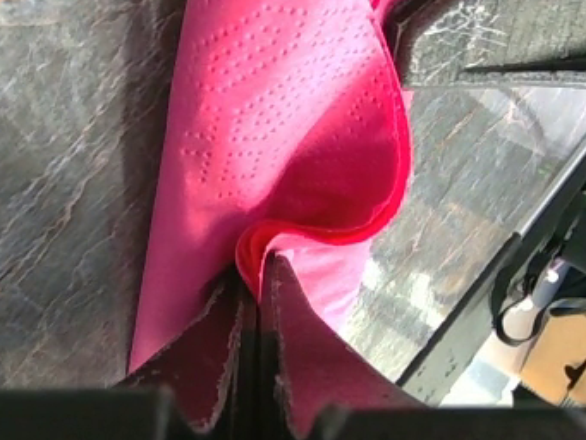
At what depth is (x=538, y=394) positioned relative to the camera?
935 millimetres

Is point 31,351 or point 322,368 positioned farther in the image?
point 31,351

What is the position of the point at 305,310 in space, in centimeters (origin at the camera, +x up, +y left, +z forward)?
(-1.5, -0.2, 11.2)

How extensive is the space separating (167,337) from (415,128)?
101 mm

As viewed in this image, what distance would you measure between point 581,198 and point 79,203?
1.432ft

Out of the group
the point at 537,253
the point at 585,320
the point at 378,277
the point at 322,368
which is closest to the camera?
the point at 322,368

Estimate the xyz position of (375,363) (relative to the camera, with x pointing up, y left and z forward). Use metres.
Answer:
(-0.063, -0.036, 0.301)

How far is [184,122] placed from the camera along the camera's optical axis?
108 mm

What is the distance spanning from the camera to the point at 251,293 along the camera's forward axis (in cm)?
12.3

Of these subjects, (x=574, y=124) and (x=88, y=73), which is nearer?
(x=88, y=73)

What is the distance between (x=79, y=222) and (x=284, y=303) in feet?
0.119

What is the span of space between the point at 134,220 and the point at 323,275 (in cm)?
4.7

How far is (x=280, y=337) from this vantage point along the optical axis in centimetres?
9.9

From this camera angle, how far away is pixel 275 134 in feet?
0.385

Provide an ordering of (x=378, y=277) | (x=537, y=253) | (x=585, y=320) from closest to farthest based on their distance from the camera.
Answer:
(x=378, y=277), (x=537, y=253), (x=585, y=320)

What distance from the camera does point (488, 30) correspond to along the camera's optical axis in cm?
12.4

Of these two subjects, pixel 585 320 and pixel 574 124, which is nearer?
pixel 574 124

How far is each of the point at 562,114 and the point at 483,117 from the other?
0.130m

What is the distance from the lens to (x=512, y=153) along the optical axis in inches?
12.23

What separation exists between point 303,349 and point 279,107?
42 mm

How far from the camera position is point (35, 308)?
0.352 ft

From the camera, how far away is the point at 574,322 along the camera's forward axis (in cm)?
79.4

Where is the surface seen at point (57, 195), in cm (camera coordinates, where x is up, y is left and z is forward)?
(0.4, 3.5, 9.9)
